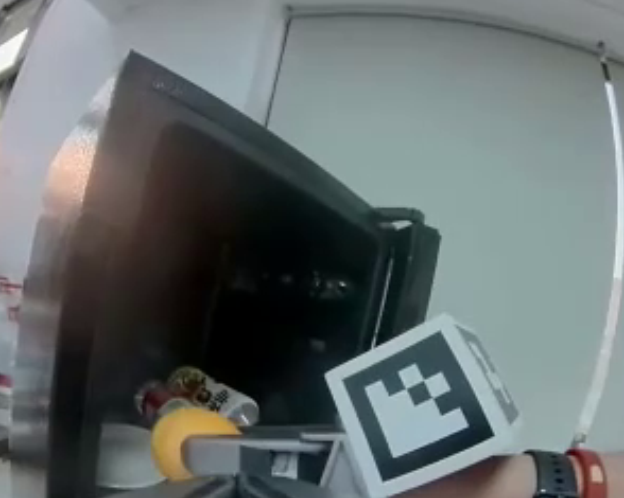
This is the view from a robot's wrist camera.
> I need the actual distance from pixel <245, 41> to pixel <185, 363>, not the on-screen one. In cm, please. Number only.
179.4
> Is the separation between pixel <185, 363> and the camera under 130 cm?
yes
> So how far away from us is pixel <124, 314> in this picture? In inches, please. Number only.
17.9
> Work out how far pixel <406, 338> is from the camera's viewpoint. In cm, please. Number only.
14.3
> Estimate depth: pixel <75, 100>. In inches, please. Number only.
73.5
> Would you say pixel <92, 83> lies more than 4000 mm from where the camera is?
no
